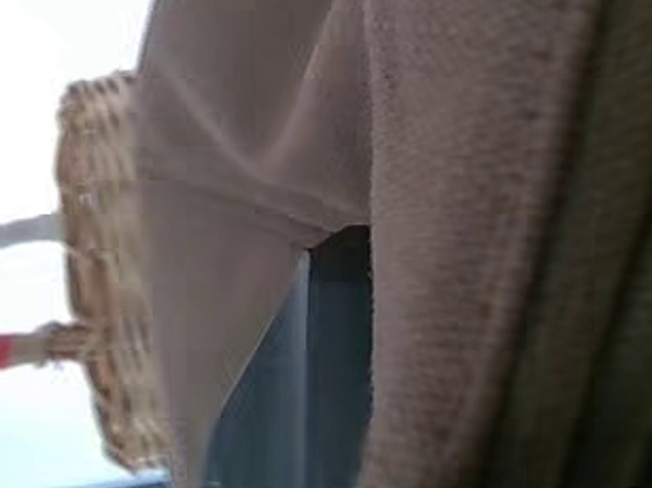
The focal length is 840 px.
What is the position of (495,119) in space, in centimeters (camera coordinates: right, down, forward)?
(1.1, -0.8, 5.6)

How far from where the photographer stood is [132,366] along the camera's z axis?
0.392 meters

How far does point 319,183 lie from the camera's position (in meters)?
0.092

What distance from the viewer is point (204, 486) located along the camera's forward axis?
6.5 cm

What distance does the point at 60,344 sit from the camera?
0.395 metres

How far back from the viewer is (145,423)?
1.274 feet

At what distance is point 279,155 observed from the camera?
0.333ft

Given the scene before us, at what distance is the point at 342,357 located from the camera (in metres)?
0.069

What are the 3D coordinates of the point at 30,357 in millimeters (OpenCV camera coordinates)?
(-133, 51, 381)

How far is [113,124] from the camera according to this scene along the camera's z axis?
1.313 feet

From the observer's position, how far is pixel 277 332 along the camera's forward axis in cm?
7.4

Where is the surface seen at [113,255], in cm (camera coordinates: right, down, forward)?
(-10.4, 0.6, 41.0)
